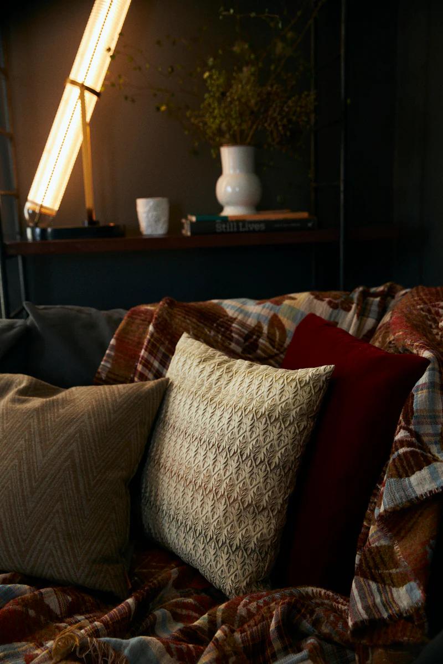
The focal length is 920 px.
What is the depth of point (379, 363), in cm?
143.0
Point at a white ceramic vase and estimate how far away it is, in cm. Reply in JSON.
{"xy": [237, 180], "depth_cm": 252.6}
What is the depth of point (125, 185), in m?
2.753
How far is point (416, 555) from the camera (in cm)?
129.6
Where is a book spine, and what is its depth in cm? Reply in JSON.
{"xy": [244, 226], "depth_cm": 245.6}
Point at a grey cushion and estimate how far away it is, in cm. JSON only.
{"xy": [67, 342], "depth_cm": 184.8}
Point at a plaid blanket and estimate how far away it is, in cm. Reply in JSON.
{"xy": [233, 328], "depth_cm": 179.2}
